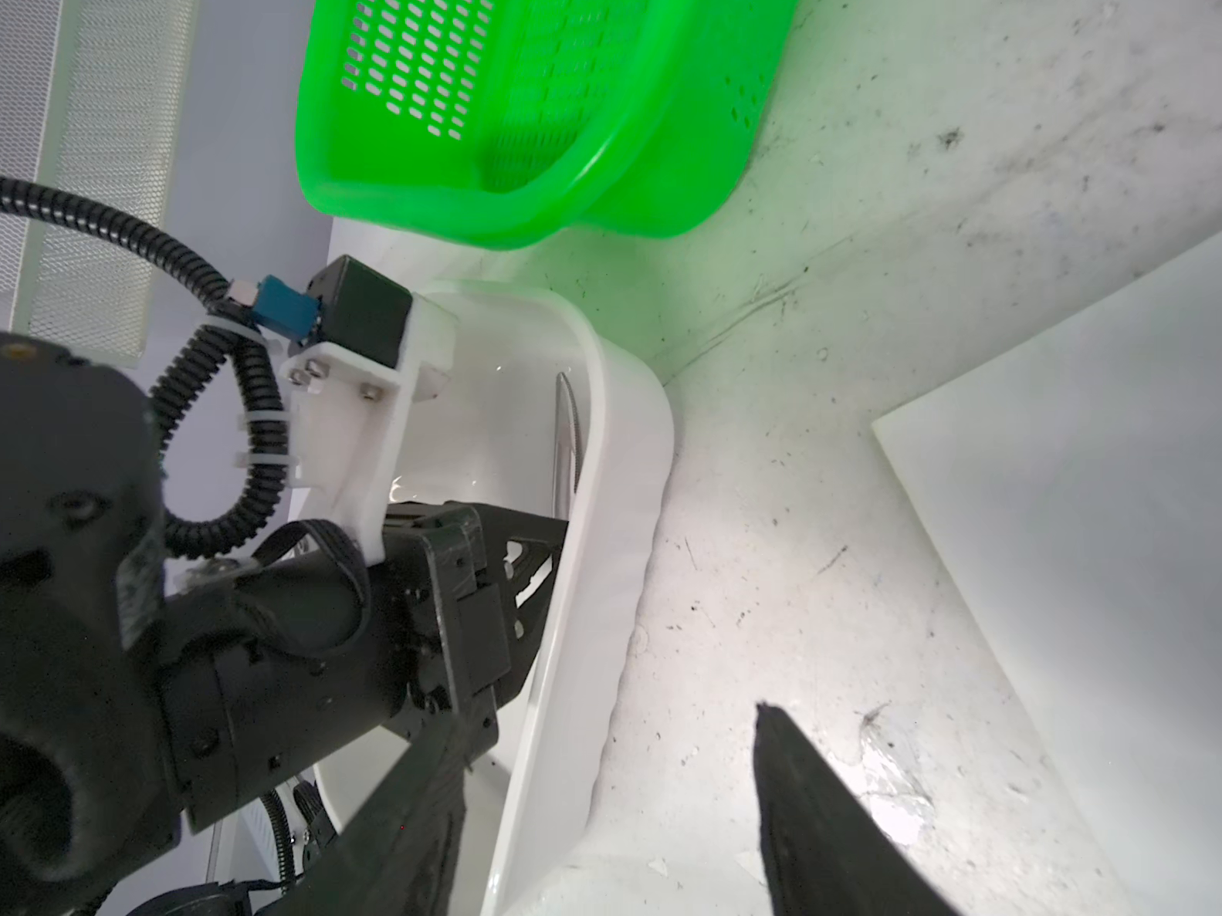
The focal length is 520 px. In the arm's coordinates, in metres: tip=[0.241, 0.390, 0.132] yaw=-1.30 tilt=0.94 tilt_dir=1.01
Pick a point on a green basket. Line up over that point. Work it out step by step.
Green basket: pixel (499, 116)
Where the gripper would land: (820, 641)
Gap right in the picture ≈ -0.165 m
Gap up in the picture ≈ 0.270 m
Picture right, in the arm's axes = (cos(yaw), sin(yaw)) = (cos(-1.30), sin(-1.30)) = (0.267, -0.964)
Picture up, in the arm's axes = (-sin(yaw), cos(yaw)) = (0.964, 0.267)
Move = gap right × picture right + gap up × picture up = -0.165 × (0.267, -0.964) + 0.270 × (0.964, 0.267) = (0.216, 0.231) m
Target = tip + move = (0.241, 0.390) + (0.216, 0.231) = (0.457, 0.621) m
Distance to move = √(0.216² + 0.231²) = 0.316 m
Lined up before the move (within 0.02 m)? 0.316 ≥ 0.02, so no
